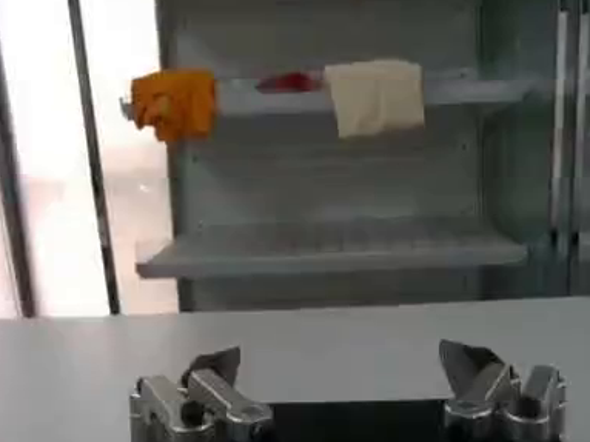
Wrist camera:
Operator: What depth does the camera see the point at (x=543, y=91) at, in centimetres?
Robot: 101.8 centimetres.
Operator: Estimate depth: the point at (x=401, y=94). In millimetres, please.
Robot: 1097 millimetres.
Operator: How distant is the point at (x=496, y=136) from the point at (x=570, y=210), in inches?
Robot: 17.1 inches.
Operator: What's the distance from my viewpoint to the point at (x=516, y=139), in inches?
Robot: 48.0 inches.
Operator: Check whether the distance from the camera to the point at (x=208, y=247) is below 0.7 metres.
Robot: No.
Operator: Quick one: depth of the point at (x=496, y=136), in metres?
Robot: 1.371 metres.
